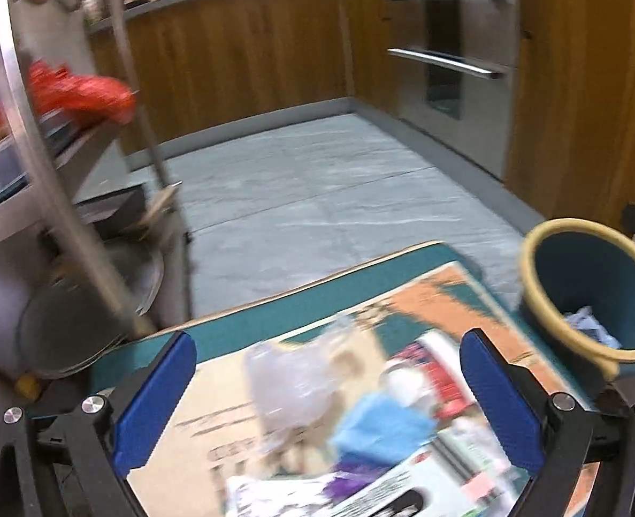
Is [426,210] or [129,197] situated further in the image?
[426,210]

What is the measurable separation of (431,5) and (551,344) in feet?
3.132

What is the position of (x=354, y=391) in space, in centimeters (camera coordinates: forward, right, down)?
(30.5, 3.6, 13.1)

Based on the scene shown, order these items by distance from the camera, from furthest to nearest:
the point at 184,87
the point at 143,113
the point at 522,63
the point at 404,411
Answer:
the point at 184,87 → the point at 143,113 → the point at 522,63 → the point at 404,411

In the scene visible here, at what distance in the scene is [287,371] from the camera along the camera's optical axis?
253 mm

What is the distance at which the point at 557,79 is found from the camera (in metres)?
0.467

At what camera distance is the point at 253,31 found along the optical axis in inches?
48.06

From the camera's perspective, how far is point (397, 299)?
1.244ft

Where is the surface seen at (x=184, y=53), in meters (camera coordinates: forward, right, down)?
(1.188, -0.605, -0.910)

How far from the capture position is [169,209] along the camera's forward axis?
84.8cm

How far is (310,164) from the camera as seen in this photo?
1.206 m

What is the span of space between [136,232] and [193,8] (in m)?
1.169

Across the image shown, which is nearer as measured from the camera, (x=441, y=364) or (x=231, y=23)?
(x=441, y=364)

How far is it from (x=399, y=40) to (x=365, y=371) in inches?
44.33

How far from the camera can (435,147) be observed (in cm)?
103.9

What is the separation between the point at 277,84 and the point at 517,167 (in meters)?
1.178

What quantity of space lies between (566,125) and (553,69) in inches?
4.85

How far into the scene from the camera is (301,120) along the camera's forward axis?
1.576 meters

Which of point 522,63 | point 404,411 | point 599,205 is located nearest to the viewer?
point 404,411

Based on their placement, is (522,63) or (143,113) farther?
(143,113)

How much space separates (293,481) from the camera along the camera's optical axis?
23.7 cm

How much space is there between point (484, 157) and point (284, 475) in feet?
2.918

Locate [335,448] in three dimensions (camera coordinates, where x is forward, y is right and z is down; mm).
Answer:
(238, 14, 155)
